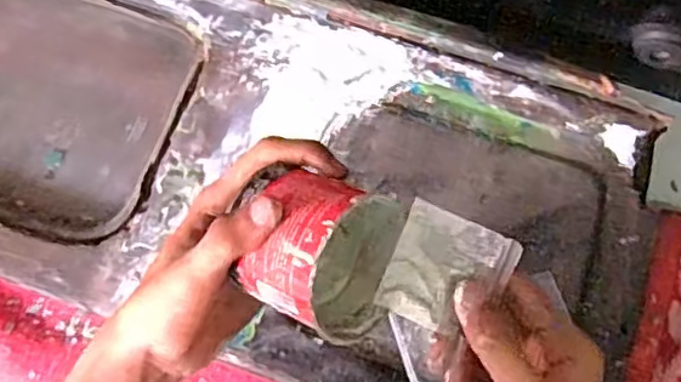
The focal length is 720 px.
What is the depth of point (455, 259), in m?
0.328
